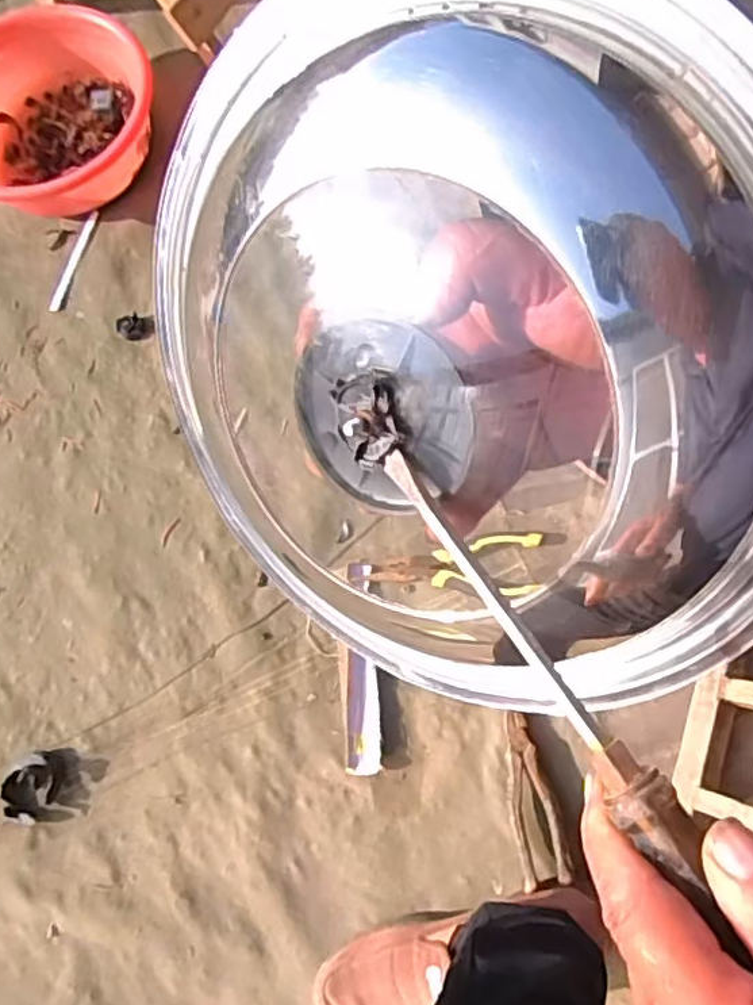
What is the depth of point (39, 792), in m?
0.708
